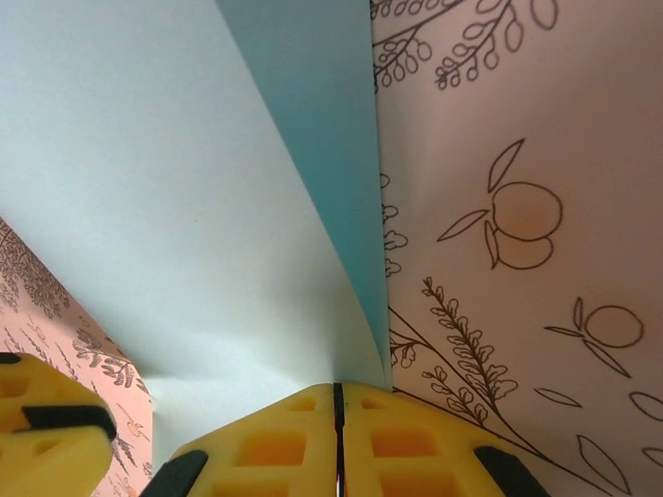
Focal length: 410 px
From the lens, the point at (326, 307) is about 8 cm away.
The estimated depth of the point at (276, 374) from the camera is 10 cm.
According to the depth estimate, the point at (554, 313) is 6 cm from the camera.
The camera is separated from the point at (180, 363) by 13 cm.
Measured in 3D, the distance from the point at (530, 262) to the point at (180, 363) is 11 cm.
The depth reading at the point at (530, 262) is 6 cm.
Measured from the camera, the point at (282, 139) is 7 cm away.
